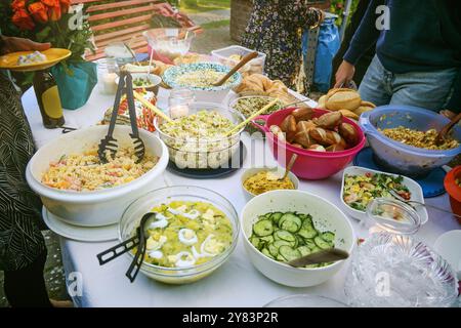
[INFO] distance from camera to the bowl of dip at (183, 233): 33.0 inches
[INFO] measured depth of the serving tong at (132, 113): 39.5 inches
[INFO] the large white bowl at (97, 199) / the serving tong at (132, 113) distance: 10.1 inches
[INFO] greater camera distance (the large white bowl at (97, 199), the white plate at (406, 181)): the white plate
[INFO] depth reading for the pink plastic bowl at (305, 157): 41.7 inches
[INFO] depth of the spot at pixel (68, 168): 38.3 inches
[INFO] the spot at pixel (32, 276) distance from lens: 46.7 inches
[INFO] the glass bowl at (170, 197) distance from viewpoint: 37.2 inches
